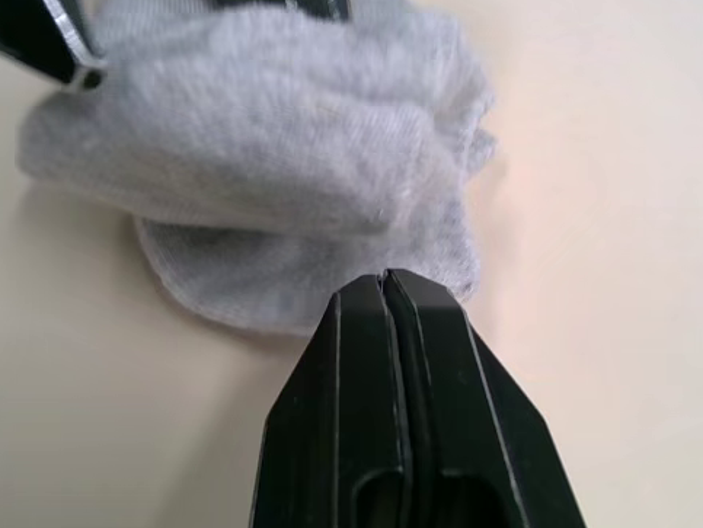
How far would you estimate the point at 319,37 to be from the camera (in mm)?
96

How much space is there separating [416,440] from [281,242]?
0.063 m

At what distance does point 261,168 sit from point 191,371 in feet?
0.158

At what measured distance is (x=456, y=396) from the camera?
6.3cm

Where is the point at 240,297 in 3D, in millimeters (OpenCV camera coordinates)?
(-21, 6, 110)

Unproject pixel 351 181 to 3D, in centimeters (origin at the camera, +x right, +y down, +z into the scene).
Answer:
(0.0, -1.2, 8.3)

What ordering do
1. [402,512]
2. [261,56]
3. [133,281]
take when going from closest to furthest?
[402,512] → [261,56] → [133,281]

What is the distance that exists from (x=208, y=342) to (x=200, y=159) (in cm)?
4.6

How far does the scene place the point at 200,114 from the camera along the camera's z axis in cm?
7.3

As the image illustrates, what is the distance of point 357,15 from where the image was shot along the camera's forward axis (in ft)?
0.362

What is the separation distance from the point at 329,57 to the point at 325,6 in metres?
0.022

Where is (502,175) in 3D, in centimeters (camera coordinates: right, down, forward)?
(3.7, -2.2, 14.1)

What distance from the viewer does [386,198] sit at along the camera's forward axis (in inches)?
3.54

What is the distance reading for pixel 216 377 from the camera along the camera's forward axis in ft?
0.357

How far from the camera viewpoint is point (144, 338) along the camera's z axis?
0.110 m

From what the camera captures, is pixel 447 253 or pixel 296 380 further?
pixel 447 253

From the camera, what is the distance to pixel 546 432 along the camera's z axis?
0.205 ft

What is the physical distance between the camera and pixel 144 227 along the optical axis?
0.376 ft

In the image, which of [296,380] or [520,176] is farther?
[520,176]

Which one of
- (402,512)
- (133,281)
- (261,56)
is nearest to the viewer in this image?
(402,512)

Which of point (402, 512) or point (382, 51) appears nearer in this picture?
point (402, 512)

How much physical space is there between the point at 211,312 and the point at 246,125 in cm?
4.6

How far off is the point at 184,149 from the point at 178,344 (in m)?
0.048
